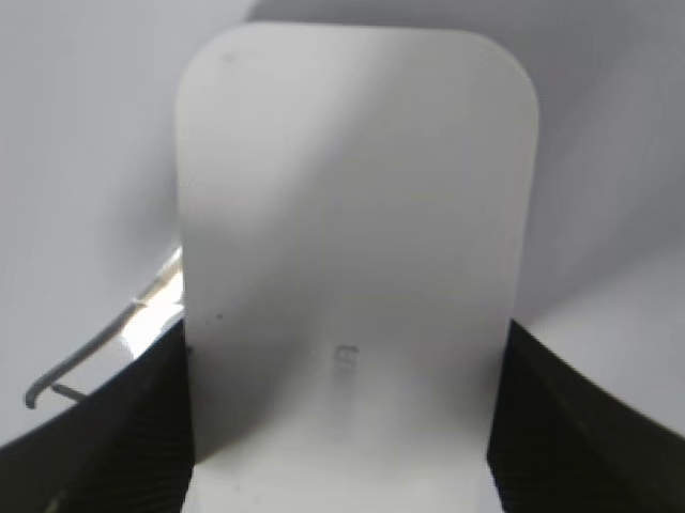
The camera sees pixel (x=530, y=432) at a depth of 8.9 cm.
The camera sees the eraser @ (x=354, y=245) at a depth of 10.0 cm.
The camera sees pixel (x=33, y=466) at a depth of 6.5 cm.
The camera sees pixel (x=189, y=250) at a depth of 10.0 cm.
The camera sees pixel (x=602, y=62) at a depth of 11.9 cm.
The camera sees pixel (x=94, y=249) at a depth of 14.4 cm.
